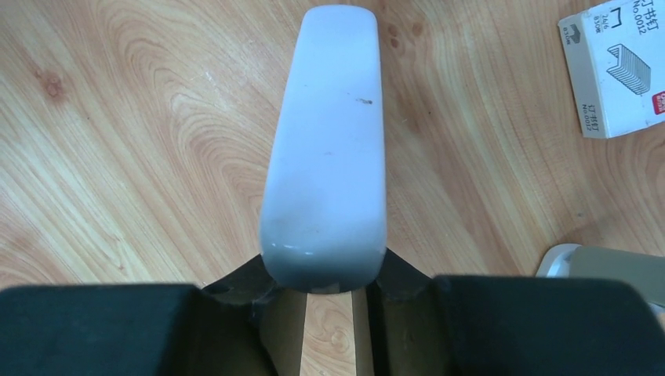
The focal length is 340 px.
L/R offset to the small white box at column 612, row 35 from the tips in inches?
right by 4.6

The small white box at column 612, row 35 — depth in inches? Number only.
5.2

